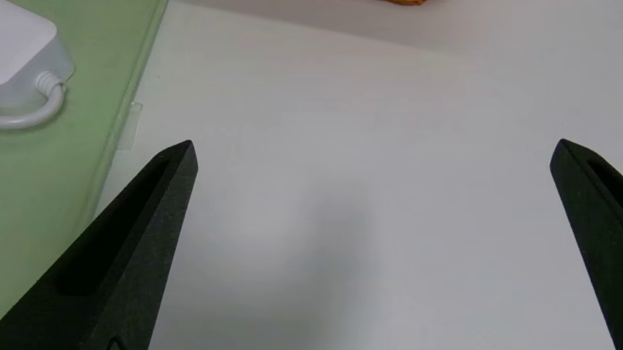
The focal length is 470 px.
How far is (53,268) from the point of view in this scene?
0.084 metres

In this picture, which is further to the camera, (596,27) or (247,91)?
(596,27)

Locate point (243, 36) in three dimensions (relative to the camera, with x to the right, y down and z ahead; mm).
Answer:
(-44, -89, 302)

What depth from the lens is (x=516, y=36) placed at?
35.1 centimetres

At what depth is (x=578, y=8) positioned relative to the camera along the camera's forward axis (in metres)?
0.381

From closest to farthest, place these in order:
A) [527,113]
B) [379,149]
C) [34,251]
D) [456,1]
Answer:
[34,251] < [379,149] < [527,113] < [456,1]

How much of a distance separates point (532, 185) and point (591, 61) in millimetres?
142

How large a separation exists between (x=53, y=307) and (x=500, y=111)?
296 millimetres

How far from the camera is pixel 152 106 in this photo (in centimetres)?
26.5

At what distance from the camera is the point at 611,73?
0.349m

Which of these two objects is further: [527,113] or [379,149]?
[527,113]

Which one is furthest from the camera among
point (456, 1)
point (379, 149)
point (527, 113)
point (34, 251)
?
point (456, 1)

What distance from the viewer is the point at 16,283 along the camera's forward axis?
0.206 meters

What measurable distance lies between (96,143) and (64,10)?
0.097 m

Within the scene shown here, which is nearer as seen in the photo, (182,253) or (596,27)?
(182,253)

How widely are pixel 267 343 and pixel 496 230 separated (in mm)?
144

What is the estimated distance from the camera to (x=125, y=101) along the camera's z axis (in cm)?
25.7

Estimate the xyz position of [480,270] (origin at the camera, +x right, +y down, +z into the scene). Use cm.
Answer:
(9.2, 5.2, 24.9)

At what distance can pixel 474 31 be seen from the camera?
345 millimetres

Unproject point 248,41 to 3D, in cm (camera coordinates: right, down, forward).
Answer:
(-4.0, -8.6, 30.1)

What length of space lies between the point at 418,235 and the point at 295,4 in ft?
0.596

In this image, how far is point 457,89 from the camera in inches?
12.30

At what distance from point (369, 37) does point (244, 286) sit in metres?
0.193
